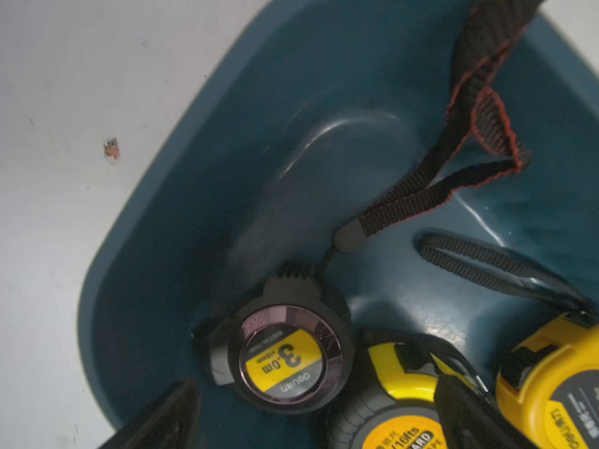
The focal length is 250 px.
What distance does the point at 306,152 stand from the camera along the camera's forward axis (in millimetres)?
130

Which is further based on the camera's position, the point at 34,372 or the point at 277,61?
the point at 34,372

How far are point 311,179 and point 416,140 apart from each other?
5.3cm

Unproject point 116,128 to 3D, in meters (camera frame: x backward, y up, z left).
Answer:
(-0.147, 0.052, 0.106)

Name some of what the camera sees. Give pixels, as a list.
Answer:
- red-edged strap (484,117)

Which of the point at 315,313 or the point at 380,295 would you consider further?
the point at 380,295

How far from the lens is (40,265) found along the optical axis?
170mm

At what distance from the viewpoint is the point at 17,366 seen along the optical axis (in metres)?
0.188

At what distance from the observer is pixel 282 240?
5.57 inches

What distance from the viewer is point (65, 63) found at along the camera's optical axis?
0.145 m

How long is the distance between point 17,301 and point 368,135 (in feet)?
0.855

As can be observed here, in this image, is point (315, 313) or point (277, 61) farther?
point (315, 313)

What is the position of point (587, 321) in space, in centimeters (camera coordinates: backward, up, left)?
(-12.2, -4.4, -14.1)

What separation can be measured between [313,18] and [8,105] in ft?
0.659

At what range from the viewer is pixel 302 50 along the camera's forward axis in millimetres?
72

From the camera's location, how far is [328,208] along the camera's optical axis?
0.135 metres

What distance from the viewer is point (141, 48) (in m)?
0.139

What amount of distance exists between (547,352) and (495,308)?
0.088 feet
